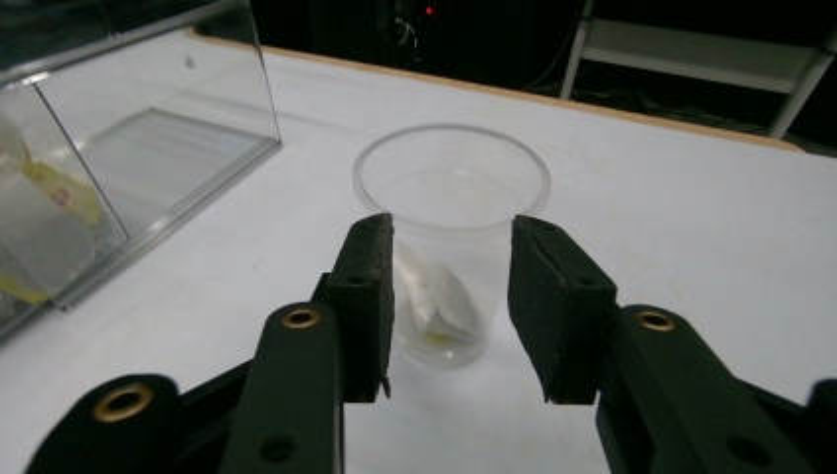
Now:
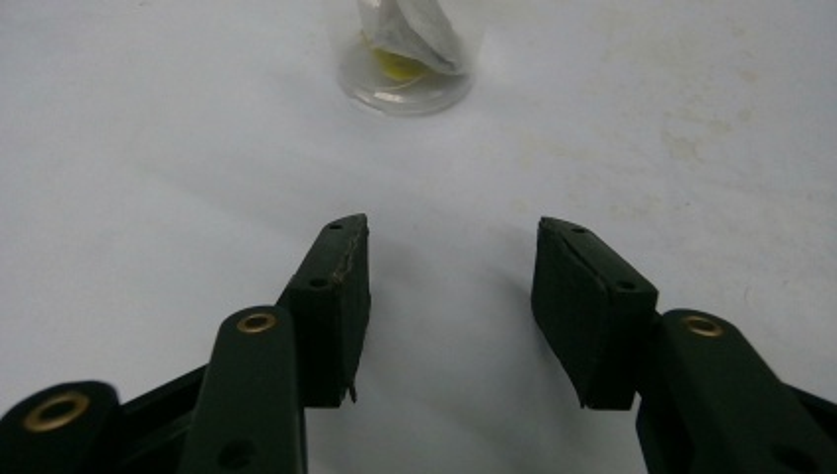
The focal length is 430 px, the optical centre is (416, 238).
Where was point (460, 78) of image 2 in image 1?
[476, 342]
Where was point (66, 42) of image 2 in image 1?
[203, 300]
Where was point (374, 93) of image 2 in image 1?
[417, 349]
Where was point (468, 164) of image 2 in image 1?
[486, 412]
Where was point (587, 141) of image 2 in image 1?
hidden
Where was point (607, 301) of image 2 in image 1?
on the gripper
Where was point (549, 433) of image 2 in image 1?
out of view
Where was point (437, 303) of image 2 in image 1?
out of view
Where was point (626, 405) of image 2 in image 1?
on the gripper
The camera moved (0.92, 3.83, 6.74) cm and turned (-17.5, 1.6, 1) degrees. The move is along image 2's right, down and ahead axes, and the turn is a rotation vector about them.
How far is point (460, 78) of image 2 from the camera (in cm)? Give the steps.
In image 1: (476, 342)
Lens distortion: small
Corrected for the turn = (476, 342) rotated by (17.5, -1.6, -1) degrees = (463, 208)
Disparity in y = 208 − 78 = 130 px
Pixels from centre = 208 − 238 = -30 px
Depth = (focal length × move down − pixels from centre × move ahead) ÷ disparity = (430 × 3.83 − (-30) × 6.74) ÷ 130 = (1646.9 − (-202.2)) ÷ 130 = 1849.1 ÷ 130 = 14.2 cm
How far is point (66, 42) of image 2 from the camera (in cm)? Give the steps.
In image 1: (203, 300)
Lens distortion: small
Corrected for the turn = (203, 300) rotated by (17.5, -1.6, -1) degrees = (187, 171)
Disparity in y = 171 − 42 = 129 px
Pixels from centre = 171 − 238 = -67 px
Depth = (focal length × move down − pixels from centre × move ahead) ÷ disparity = (430 × 3.83 − (-67) × 6.74) ÷ 129 = (1646.9 − (-451.58)) ÷ 129 = 2098.48 ÷ 129 = 16.3 cm
